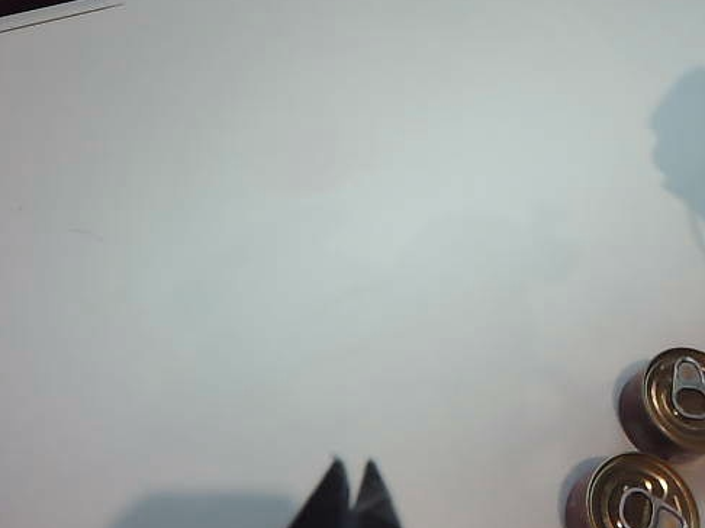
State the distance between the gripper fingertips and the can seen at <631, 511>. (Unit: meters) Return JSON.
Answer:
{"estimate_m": 0.258}
